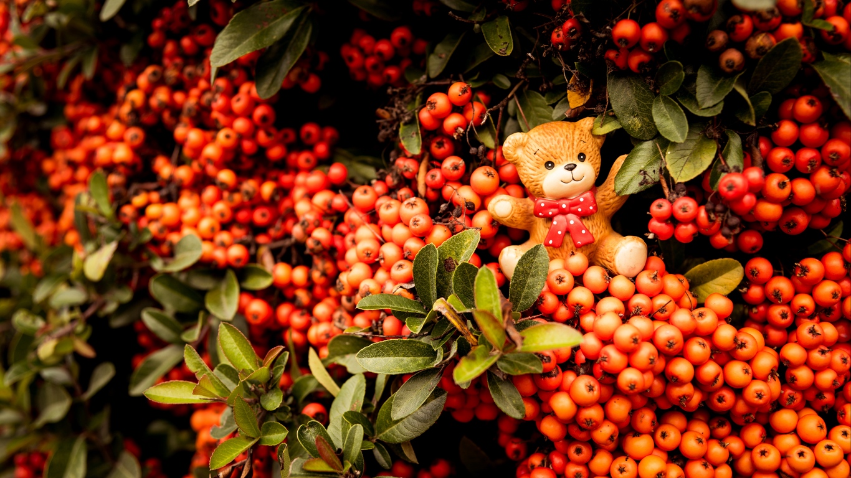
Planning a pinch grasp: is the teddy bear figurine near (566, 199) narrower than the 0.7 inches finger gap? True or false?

False

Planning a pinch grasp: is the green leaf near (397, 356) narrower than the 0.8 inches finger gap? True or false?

True

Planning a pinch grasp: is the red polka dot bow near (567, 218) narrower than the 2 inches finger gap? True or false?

True

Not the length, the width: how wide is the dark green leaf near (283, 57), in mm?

Edge to edge, the dark green leaf near (283, 57) spans 10 millimetres.

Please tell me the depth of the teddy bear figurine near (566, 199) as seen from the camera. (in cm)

From the viewpoint of this photo, the teddy bear figurine near (566, 199) is 16.4 centimetres away.

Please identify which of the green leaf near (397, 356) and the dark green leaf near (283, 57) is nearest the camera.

Between the green leaf near (397, 356) and the dark green leaf near (283, 57), the one that comes first in depth is the green leaf.

